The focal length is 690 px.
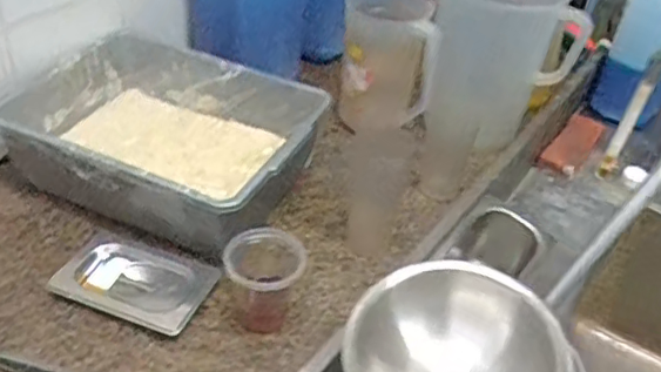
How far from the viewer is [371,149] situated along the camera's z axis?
3.567 ft

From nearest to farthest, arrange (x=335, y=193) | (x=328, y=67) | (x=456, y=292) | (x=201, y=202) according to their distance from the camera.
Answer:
(x=456, y=292), (x=201, y=202), (x=335, y=193), (x=328, y=67)

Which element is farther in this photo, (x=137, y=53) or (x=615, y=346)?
(x=615, y=346)

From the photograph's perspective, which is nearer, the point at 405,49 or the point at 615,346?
the point at 405,49

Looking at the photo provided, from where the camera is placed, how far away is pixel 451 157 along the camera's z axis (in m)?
1.085

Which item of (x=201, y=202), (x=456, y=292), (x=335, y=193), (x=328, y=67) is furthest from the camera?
(x=328, y=67)

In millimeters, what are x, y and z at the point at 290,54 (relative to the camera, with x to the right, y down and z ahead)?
(-67, -220, 1147)

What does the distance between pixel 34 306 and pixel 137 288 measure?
11.8 cm

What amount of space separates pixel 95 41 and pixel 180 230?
355 mm

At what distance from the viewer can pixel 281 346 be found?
2.581ft

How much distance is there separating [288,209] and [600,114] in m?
0.583

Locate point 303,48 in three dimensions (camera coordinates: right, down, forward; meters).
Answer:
(-0.044, -0.226, 1.129)

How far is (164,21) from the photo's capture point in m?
1.119

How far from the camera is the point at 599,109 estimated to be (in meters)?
1.165

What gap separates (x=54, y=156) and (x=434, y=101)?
582 millimetres

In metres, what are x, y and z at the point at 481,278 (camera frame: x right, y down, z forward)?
(0.154, 0.094, 0.694)

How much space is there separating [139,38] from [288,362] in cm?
57.1

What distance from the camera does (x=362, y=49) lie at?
1.069 m

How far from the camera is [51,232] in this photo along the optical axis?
88.9cm

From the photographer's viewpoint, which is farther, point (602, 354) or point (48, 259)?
point (602, 354)

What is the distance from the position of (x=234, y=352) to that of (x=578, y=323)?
0.706m

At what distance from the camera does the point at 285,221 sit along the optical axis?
96.7 centimetres

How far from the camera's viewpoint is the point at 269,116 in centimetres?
103.2
